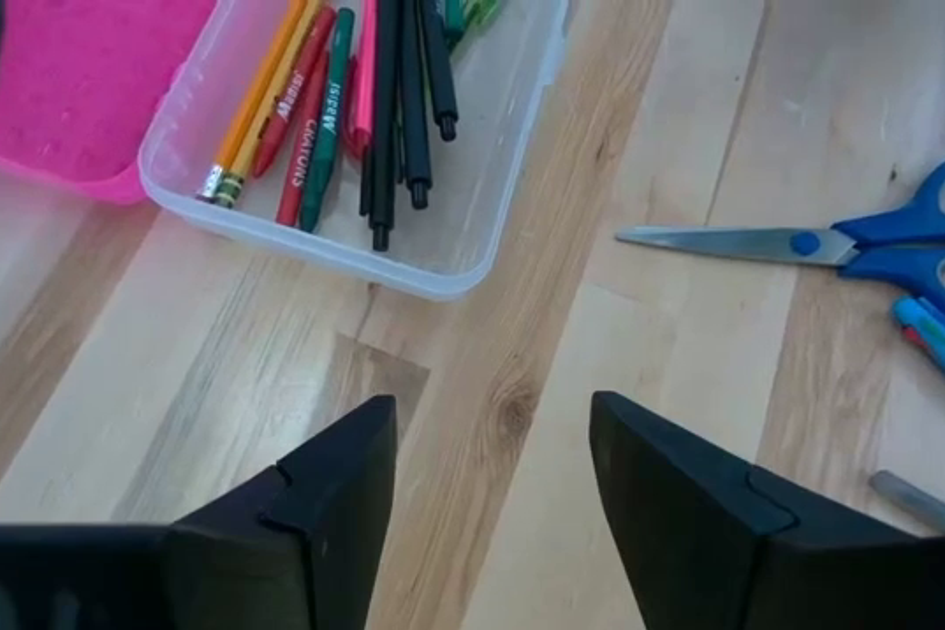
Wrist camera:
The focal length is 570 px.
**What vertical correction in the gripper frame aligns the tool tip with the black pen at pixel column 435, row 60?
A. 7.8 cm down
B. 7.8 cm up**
B. 7.8 cm up

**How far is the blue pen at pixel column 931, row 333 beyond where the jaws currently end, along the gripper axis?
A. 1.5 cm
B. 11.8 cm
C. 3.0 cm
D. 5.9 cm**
B. 11.8 cm

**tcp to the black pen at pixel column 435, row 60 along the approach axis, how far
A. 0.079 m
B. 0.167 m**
B. 0.167 m

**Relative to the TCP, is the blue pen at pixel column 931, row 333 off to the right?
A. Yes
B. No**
A. Yes

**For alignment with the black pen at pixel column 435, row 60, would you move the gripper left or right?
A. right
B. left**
B. left

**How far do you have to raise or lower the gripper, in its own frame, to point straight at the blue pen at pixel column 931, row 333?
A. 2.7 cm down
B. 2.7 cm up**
A. 2.7 cm down

